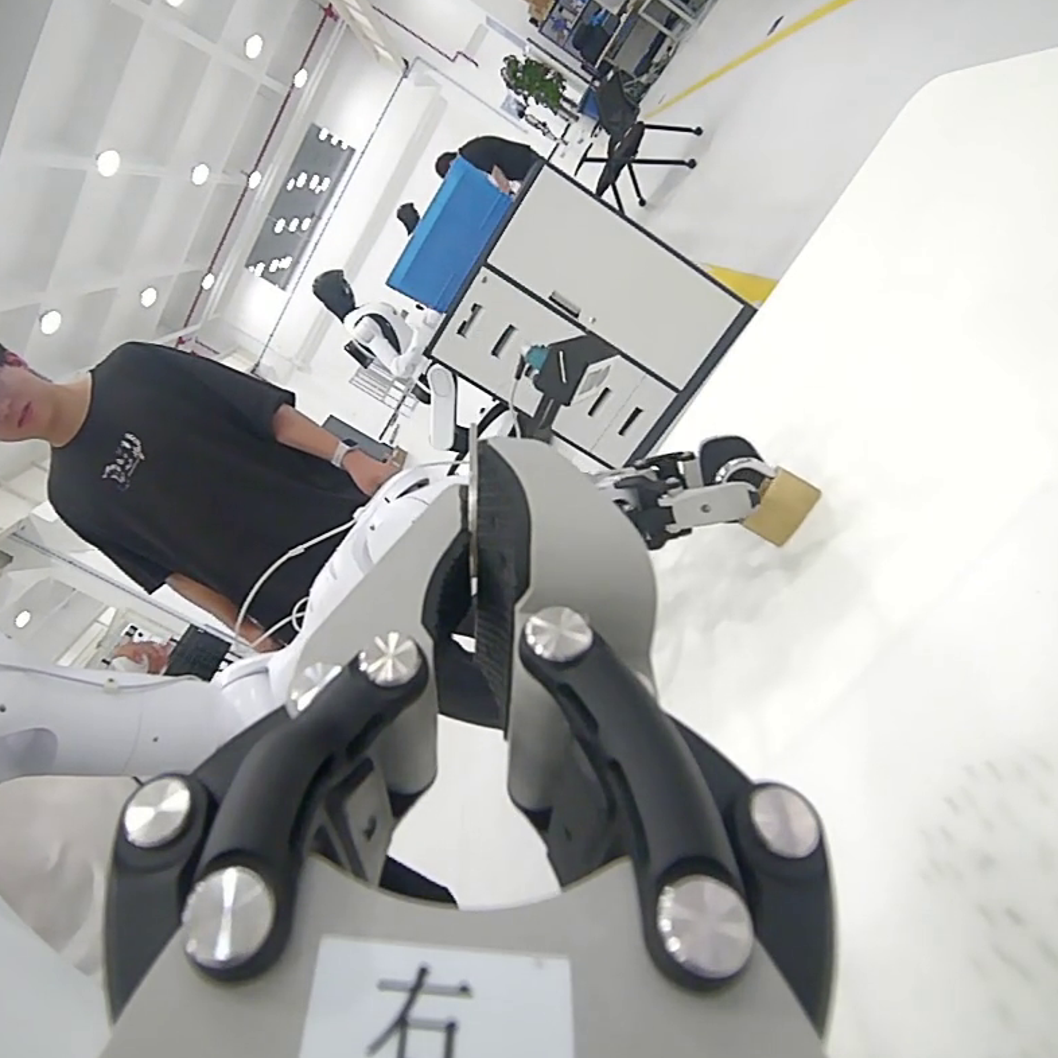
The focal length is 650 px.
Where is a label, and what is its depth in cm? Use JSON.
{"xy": [404, 1026], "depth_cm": 5.1}
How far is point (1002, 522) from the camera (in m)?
0.278
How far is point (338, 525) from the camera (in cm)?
118.6
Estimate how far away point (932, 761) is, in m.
0.255
